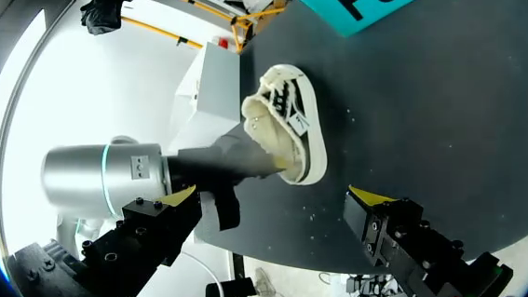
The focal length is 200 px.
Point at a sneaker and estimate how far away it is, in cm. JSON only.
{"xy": [279, 113], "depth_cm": 30.6}
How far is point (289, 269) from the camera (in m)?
1.126
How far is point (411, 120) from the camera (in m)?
0.223
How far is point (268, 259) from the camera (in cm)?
35.9
